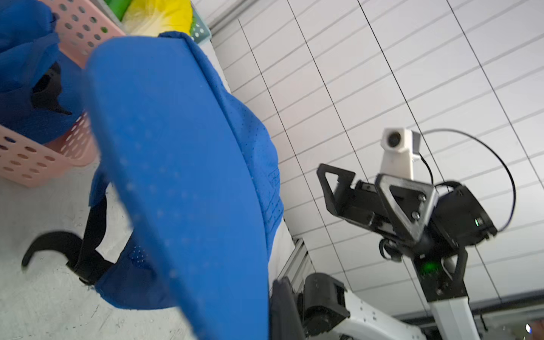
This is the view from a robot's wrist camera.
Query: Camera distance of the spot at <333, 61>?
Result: From the lens, the spot at <333, 61> is about 72.1cm away.
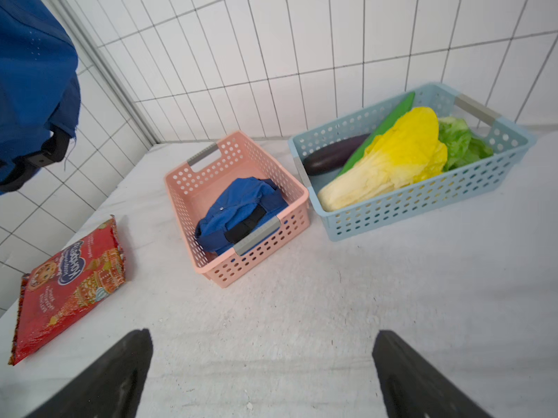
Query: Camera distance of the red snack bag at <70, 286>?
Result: From the lens, the red snack bag at <70, 286> is about 44.4cm away.
